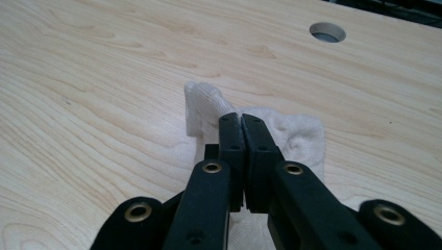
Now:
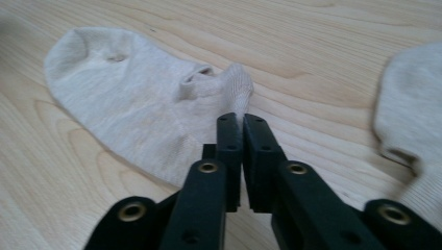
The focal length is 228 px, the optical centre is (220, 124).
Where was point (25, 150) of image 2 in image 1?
out of view
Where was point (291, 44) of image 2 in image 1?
[178, 115]
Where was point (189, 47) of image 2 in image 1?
[96, 120]
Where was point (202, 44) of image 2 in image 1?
[108, 116]
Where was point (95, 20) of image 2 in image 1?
[17, 92]
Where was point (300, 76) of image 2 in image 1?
[178, 145]
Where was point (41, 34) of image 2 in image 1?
out of view
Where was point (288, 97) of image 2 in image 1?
[165, 165]
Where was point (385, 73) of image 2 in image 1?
hidden
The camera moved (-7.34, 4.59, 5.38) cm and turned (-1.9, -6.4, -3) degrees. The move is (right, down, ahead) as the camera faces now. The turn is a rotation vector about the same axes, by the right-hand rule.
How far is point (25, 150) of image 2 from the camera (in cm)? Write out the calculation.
Match in image 1: out of view, so can't triangulate
Depth by eye ≈ 14.3 cm
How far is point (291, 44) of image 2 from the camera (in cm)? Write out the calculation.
Match in image 1: (178, 115)
Lens distortion: small
Corrected for the turn = (178, 115) rotated by (1.9, 6.4, 3) degrees = (205, 106)
Shift in x = 205 - 291 = -86 px
Pixels from centre = 205 - 220 = -15 px
Depth = (focal length · move right - pixels from centre · move ahead) / shift = (228 · (-7.34) - (-15) · 5.38) / (-86) = (-1673.52 - (-80.7)) / (-86) = -1592.82 / (-86) = 18.5 cm
